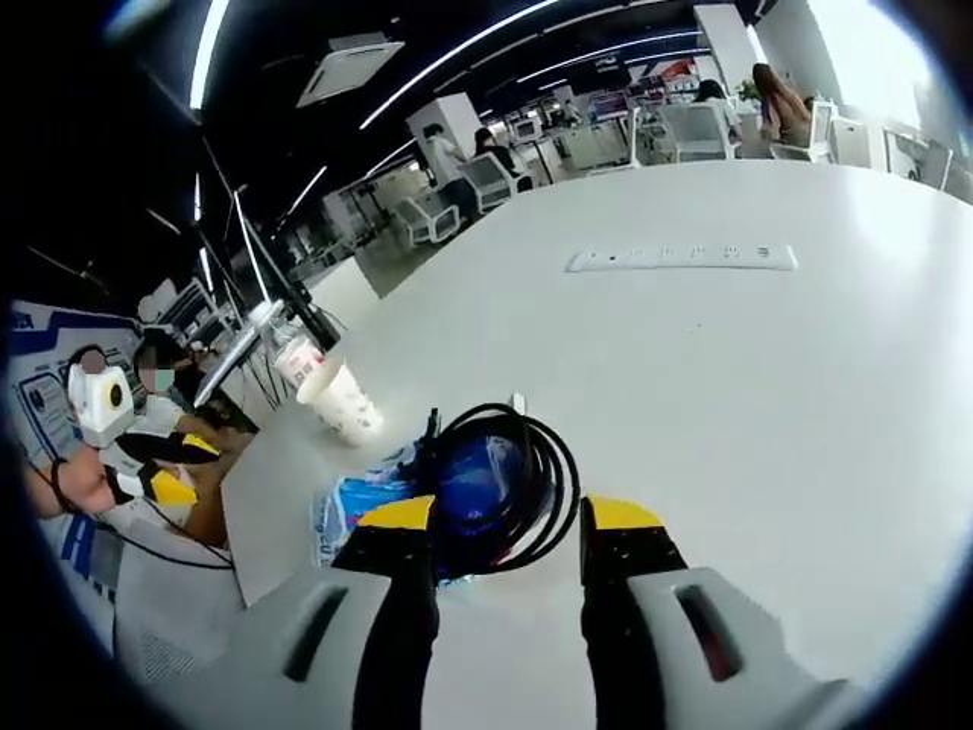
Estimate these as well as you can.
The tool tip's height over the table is 2.5 inches.
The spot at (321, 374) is 2.8 inches above the table.
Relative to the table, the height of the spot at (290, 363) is 4.1 inches.
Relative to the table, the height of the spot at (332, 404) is 2.5 inches.
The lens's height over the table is 7.1 inches.
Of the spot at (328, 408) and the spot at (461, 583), the spot at (461, 583) is lower.
